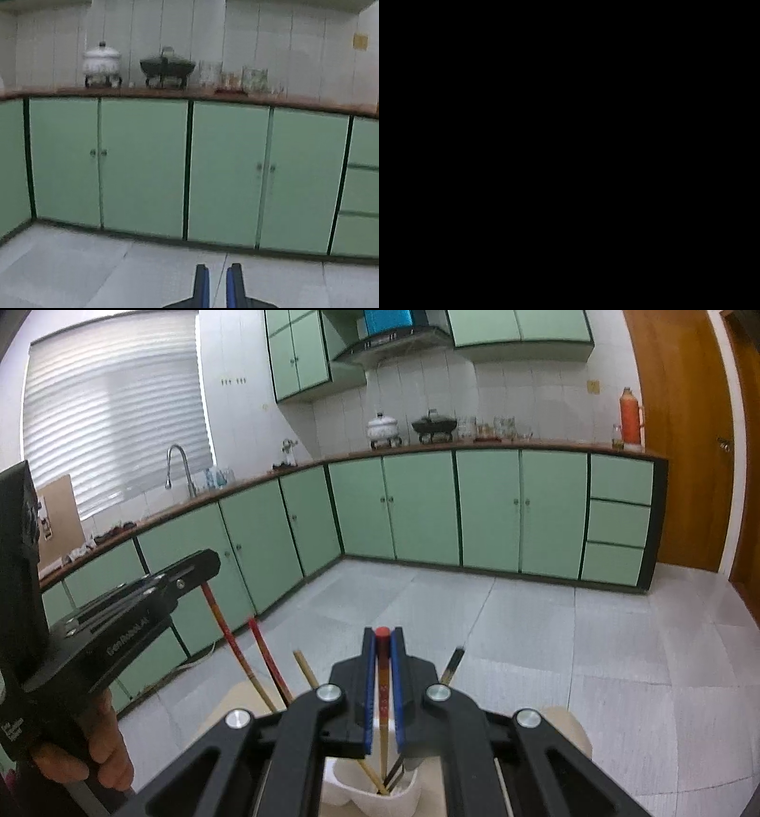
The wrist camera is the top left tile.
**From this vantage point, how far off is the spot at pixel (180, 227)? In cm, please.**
Approx. 180.1 cm.

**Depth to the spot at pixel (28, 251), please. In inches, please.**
Approx. 66.3 in.

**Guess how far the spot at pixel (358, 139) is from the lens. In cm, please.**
Approx. 149.7 cm.

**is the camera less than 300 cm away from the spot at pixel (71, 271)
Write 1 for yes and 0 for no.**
1

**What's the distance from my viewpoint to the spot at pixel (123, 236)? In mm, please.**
Approx. 1919 mm.

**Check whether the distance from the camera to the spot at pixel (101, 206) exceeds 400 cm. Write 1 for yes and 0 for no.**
0

